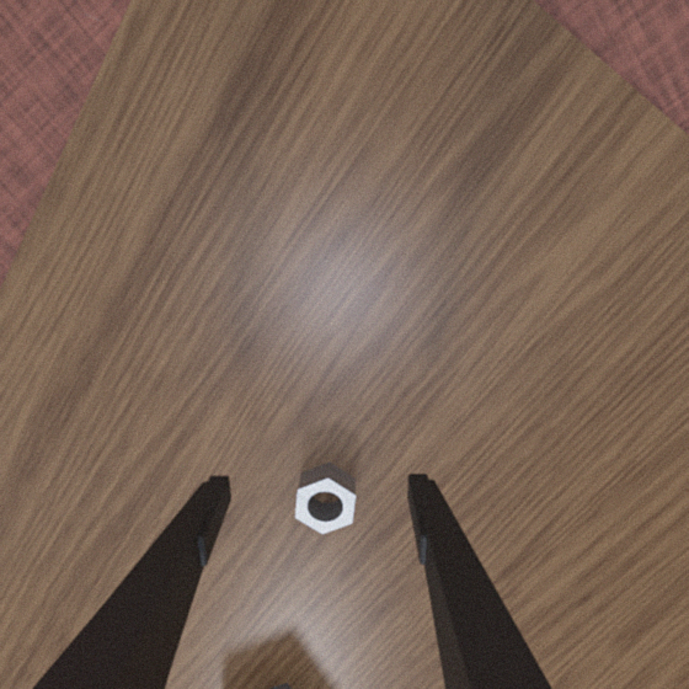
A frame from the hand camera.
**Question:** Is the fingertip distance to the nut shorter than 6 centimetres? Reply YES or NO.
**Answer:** YES

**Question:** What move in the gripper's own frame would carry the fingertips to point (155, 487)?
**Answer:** 6.0 centimetres left, 1.7 centimetres down and 2.3 centimetres forward

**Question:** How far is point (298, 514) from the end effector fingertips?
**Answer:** 2.5 centimetres

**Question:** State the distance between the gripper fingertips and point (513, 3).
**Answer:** 14.1 centimetres

